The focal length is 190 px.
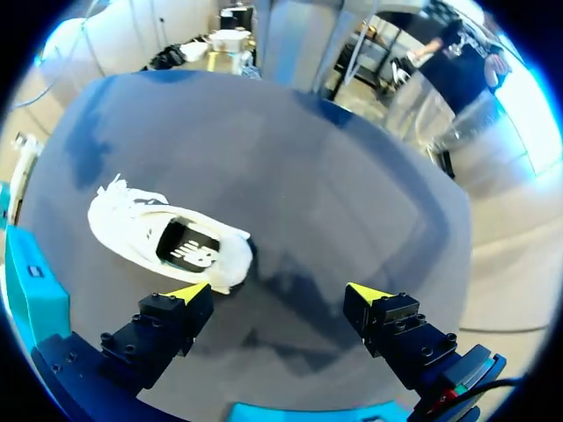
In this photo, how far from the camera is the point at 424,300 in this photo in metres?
0.281

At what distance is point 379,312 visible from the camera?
6.1 centimetres

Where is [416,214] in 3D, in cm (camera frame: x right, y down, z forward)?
(30.0, -0.1, 33.0)

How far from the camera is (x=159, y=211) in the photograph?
166 mm

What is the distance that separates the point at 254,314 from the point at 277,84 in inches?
18.66

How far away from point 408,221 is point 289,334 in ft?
1.025

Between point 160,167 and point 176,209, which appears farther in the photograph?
point 160,167

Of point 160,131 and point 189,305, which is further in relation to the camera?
point 160,131

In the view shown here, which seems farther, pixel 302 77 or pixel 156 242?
pixel 302 77

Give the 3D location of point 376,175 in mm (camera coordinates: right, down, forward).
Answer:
(194, -81, 335)

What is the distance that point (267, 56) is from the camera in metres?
0.537

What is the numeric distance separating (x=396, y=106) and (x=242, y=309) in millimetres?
1513

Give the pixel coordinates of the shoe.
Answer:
(167, 242)

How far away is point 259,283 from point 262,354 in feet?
0.380

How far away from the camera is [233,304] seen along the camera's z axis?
0.237m

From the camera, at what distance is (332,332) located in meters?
0.244

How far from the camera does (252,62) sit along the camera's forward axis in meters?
0.930

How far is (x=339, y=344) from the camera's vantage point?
23.9cm
